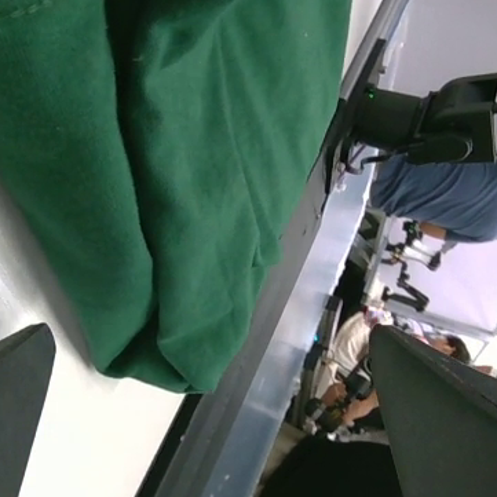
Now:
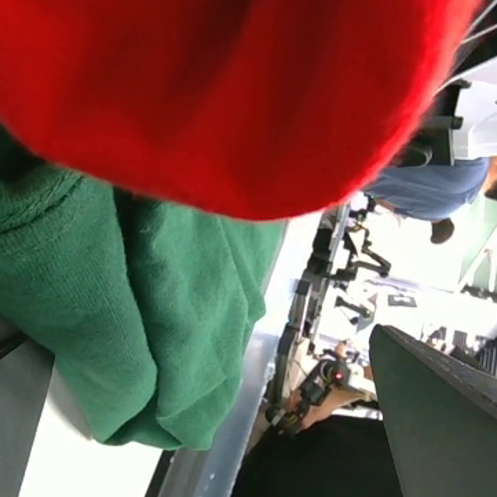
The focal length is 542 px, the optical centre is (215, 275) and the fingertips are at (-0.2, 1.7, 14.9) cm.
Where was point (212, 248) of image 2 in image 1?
[221, 153]
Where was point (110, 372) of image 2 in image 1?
[98, 239]
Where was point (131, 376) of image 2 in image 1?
[120, 251]
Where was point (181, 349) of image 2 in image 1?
[180, 239]
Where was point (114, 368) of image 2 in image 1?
[102, 233]
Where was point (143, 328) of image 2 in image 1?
[134, 189]
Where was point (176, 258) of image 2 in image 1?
[175, 121]
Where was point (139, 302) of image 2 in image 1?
[131, 157]
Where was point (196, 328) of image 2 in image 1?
[195, 219]
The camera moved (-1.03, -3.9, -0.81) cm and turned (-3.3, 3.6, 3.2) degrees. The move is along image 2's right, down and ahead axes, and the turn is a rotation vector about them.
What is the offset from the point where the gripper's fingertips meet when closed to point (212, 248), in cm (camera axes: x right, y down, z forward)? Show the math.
Match in image 1: (221, 153)
Lens distortion: small
Corrected for the turn = (221, 153) rotated by (3.3, -3.6, -3.2) degrees = (179, 120)
Parallax in y = 120 - 248 = -128 px
Pixels from centre = 120 - 275 = -155 px
Depth = (focal length * move down - pixels from centre * move ahead) / parallax = (542 * (-3.9) - (-155) * (-0.81)) / (-128) = (-2113.8 - 125.55) / (-128) = -2239.35 / (-128) = 17.5 cm
Right of the camera = (x - centre x) * depth / focal length = (212 - 215) * 17.5 / 542 = -0.1 cm
Down from the camera = (y - centre y) * depth / focal length = (248 - 275) * 17.5 / 542 = -0.9 cm
Offset = (right, down, depth) - fingertips = (-0.1, -0.9, 17.5) - (-0.2, 1.7, 14.9) = (0.1, -2.6, 2.6) cm
Between the fingers? no
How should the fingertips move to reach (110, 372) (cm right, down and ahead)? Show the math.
Match in image 1: (98, 239)
Lens distortion: small
Corrected for the turn = (98, 239) rotated by (3.3, -3.6, -3.2) degrees = (58, 214)
Parallax in y = 214 - 372 = -158 px
Pixels from centre = 214 - 275 = -61 px
Depth = (focal length * move down - pixels from centre * move ahead) / parallax = (542 * (-3.9) - (-61) * (-0.81)) / (-158) = (-2113.8 - 49.41) / (-158) = -2163.21 / (-158) = 13.7 cm
Right of the camera = (x - centre x) * depth / focal length = (110 - 215) * 13.7 / 542 = -2.7 cm
Down from the camera = (y - centre y) * depth / focal length = (372 - 275) * 13.7 / 542 = 2.5 cm
Offset = (right, down, depth) - fingertips = (-2.7, 2.5, 13.7) - (-0.2, 1.7, 14.9) = (-2.5, 0.8, -1.2) cm
Between the fingers? maybe
